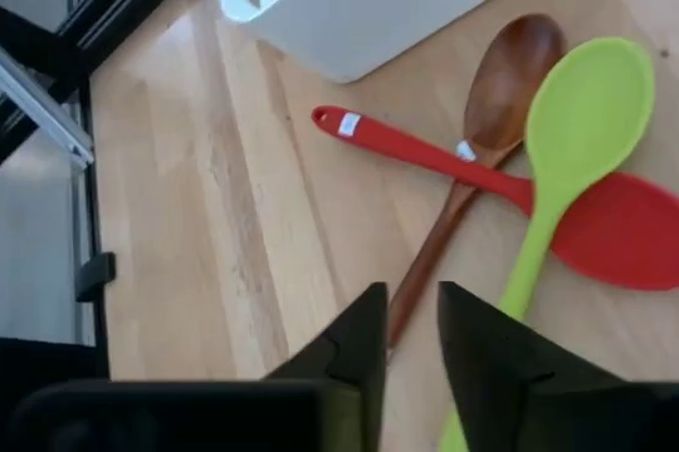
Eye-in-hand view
In a horizontally flipped copy of this photo, is the brown wooden spoon at x=527, y=45 to the left or right of the red spatula at x=630, y=236?

Right.

If you index the photo as a matrix with rows counted from the top, does the red spatula at x=630, y=236 sit in an earlier row than the brown wooden spoon at x=527, y=45?

No.

After turning the image 90 degrees clockwise, is the brown wooden spoon at x=527, y=45 below or above the red spatula at x=630, y=236?

Above.

Would lifting the green spoon at x=594, y=98 straight up in the picture leave it on the left side of the image?

No.

After giving the photo a quarter turn to the right, is the gripper above or below the green spoon at x=594, y=98?

Above.

